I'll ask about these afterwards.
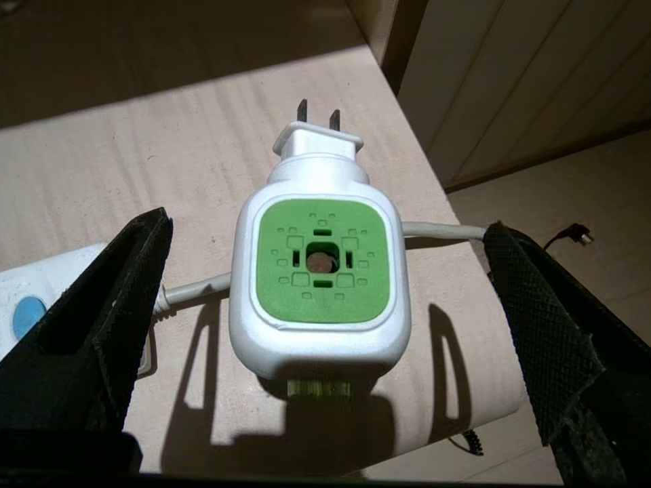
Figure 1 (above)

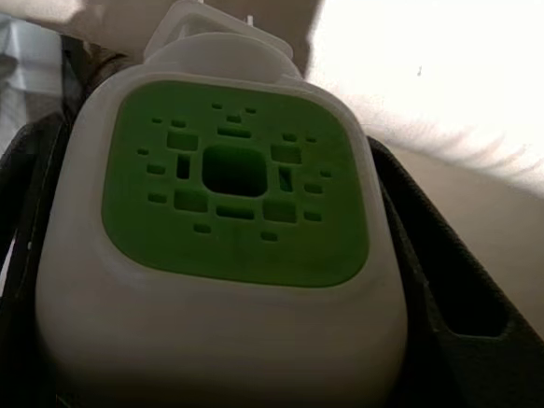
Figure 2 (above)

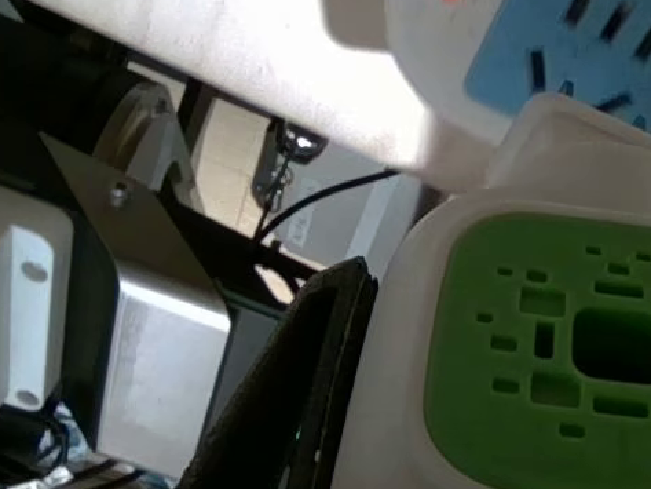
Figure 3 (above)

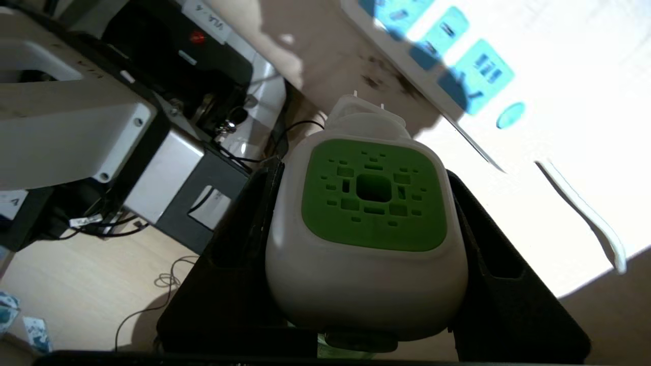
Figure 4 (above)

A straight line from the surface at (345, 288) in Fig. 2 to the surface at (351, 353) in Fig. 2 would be 8 millimetres long.
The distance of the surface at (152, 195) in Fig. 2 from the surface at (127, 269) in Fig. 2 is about 12 millimetres.
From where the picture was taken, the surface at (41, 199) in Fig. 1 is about 221 millimetres away.
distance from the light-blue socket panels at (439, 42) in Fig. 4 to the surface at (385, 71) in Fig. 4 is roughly 43 millimetres
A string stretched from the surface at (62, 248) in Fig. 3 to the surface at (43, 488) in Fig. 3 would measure 182 millimetres.
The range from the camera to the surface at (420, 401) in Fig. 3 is 82 millimetres.
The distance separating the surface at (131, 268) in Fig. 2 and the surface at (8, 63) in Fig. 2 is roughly 879 millimetres.
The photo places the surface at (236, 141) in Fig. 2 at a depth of 89 millimetres.
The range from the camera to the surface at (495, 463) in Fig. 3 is 76 millimetres.
